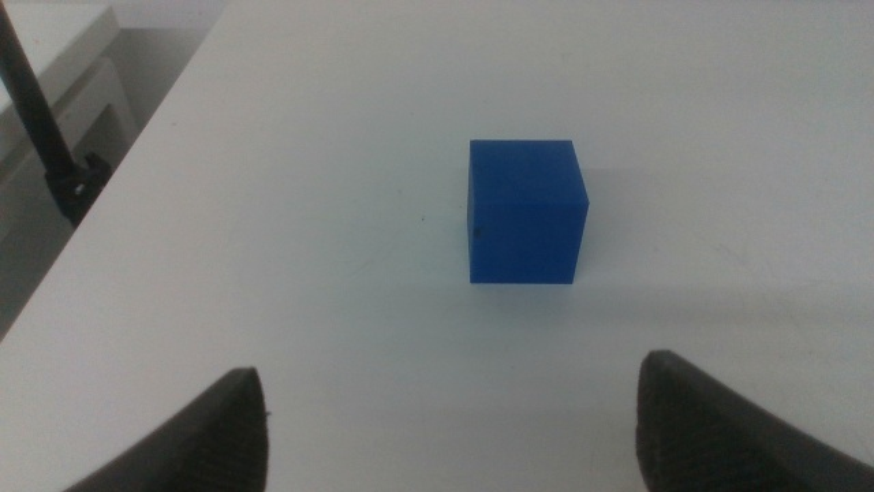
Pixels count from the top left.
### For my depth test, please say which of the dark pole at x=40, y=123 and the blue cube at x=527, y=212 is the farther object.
The dark pole.

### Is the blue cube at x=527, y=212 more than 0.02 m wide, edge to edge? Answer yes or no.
Yes.

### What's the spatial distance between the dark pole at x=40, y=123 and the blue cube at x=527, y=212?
Approx. 14.2 in.

